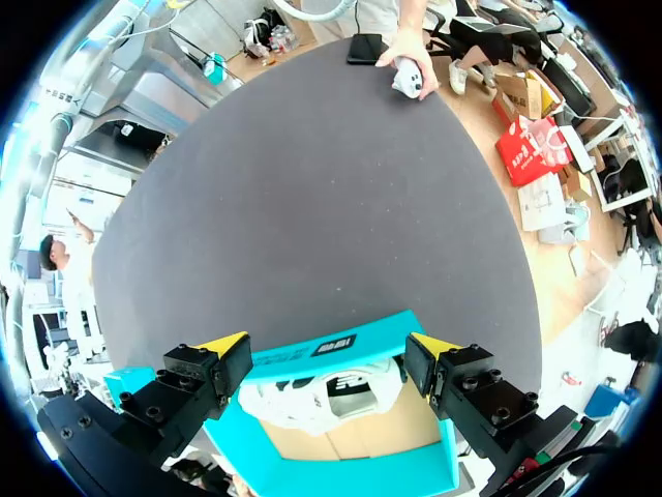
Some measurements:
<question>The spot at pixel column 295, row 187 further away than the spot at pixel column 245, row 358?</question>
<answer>Yep.</answer>
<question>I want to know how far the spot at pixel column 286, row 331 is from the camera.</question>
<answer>35.5 centimetres.</answer>
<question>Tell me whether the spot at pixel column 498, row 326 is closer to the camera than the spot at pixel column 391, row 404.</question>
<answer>Nope.</answer>
